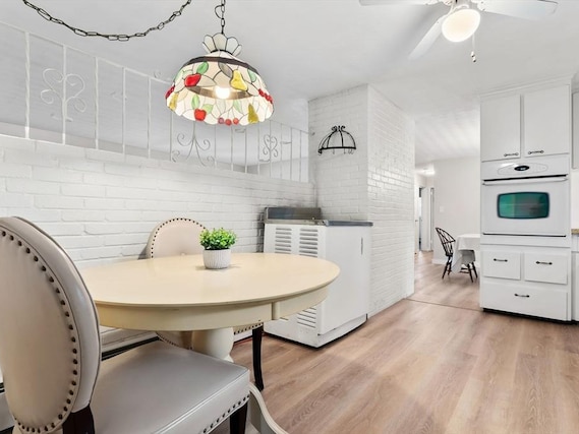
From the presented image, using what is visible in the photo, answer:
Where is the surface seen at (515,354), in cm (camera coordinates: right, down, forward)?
(165, 100, 218)

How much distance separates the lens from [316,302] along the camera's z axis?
3.58ft

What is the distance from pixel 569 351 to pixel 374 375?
5.16 ft

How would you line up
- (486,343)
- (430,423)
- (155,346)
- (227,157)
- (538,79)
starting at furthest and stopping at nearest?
(227,157) → (538,79) → (486,343) → (430,423) → (155,346)

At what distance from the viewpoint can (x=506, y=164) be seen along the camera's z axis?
3.10 meters

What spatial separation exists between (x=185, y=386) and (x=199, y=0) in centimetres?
211

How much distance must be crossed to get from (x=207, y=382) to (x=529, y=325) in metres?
3.12

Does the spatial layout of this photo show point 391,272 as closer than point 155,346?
No

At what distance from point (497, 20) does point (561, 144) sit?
1521mm

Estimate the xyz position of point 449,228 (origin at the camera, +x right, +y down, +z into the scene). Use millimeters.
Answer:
(3560, 248, 6717)

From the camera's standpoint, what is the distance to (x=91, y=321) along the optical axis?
69 centimetres

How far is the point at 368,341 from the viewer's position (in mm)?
2467

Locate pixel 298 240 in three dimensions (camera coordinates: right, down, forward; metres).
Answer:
(0.08, 0.19, 2.48)

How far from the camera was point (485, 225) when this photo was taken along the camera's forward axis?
3215 millimetres

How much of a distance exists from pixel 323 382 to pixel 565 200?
9.18 feet

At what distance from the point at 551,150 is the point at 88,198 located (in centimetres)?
384

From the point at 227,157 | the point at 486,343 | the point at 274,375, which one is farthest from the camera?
the point at 227,157

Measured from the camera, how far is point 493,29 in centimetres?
216

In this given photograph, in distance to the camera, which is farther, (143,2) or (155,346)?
(143,2)

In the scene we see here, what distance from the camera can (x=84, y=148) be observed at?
5.94 ft

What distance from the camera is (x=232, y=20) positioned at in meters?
2.13

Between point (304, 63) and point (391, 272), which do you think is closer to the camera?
point (304, 63)

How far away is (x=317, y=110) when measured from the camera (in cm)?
347
